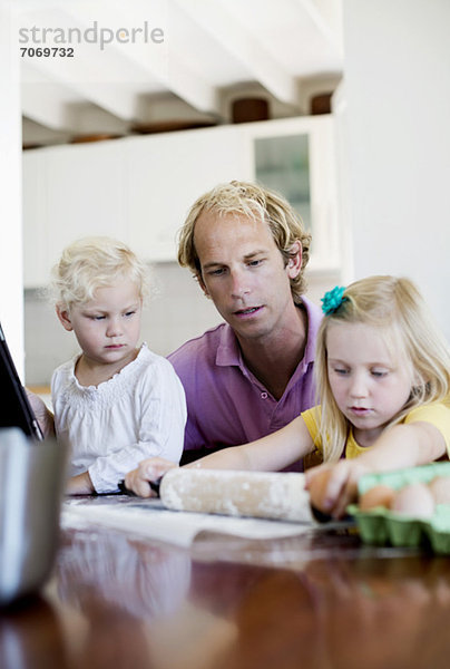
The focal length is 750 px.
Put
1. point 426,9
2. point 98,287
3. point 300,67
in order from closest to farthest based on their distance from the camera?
point 98,287 < point 426,9 < point 300,67

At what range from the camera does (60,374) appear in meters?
1.55

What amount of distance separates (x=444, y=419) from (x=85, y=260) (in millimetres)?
740

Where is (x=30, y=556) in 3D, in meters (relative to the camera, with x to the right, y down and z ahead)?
(-0.12, 0.14, 0.48)

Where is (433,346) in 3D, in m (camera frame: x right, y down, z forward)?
(0.35, 0.02, 1.25)

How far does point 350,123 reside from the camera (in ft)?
7.45

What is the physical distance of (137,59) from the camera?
410 cm

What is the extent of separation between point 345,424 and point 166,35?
11.1 ft

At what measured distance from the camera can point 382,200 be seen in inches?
87.9

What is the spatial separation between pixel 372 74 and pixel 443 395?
4.31 feet

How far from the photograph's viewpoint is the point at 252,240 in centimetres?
168

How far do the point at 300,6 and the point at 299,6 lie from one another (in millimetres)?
13

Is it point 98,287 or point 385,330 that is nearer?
point 385,330

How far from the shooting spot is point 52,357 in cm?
566

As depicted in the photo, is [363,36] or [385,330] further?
[363,36]

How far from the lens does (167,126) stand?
513 cm

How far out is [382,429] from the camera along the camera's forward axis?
128 centimetres

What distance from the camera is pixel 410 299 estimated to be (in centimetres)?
128

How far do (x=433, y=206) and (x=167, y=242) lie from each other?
3.05 metres

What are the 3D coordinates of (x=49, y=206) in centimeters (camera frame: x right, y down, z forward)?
(-123, -90, 529)

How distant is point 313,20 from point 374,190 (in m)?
1.99

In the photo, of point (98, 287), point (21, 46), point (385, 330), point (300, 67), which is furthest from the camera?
point (300, 67)

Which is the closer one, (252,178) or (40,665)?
(40,665)
